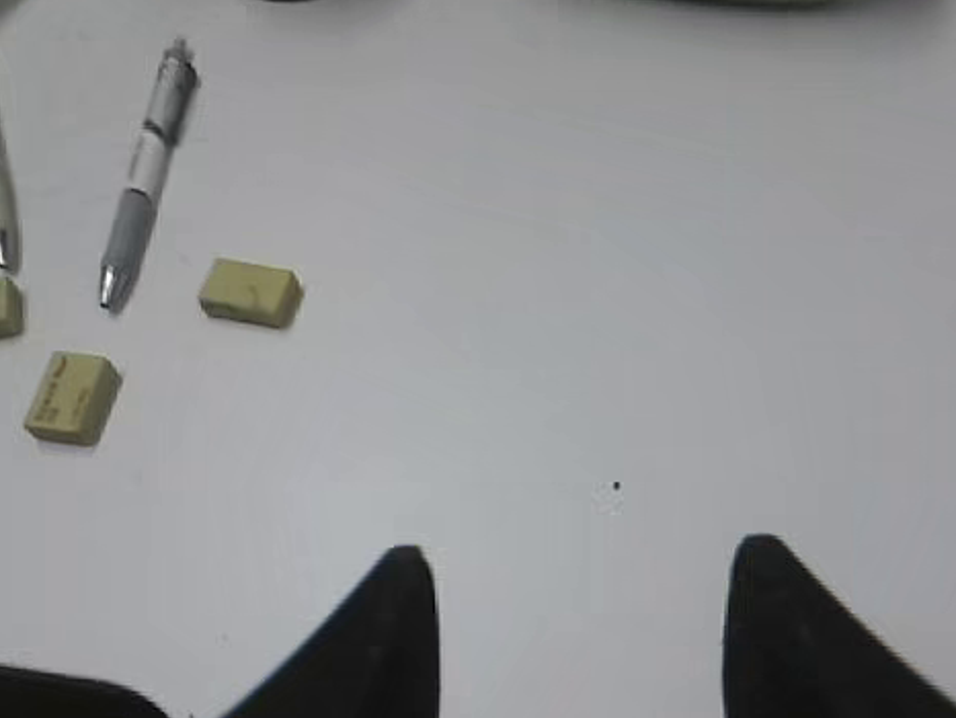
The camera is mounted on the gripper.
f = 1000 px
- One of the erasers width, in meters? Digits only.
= 0.023
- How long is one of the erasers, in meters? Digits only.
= 0.037
